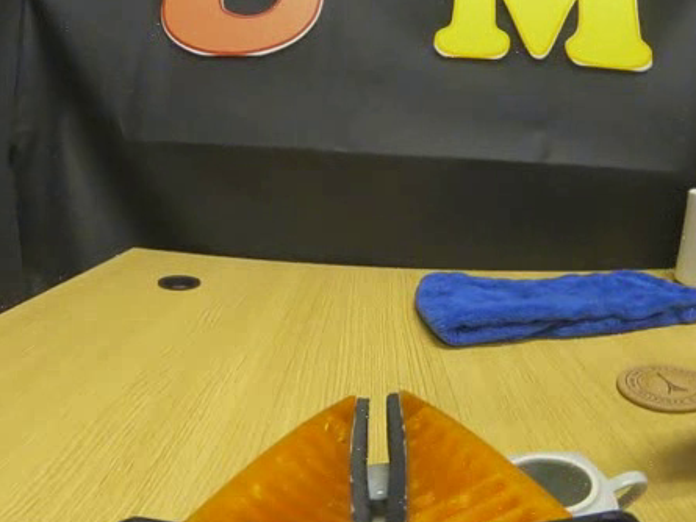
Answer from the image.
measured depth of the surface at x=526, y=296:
0.485 m.
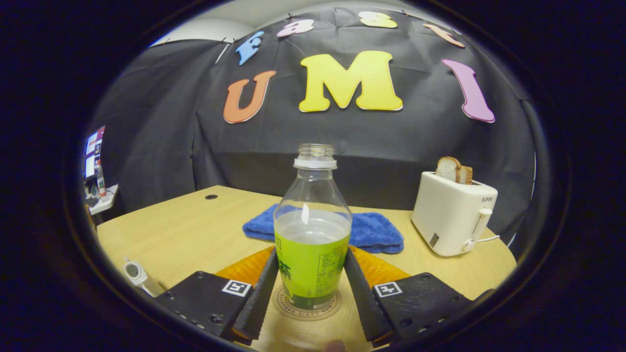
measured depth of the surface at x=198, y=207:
0.449 m.
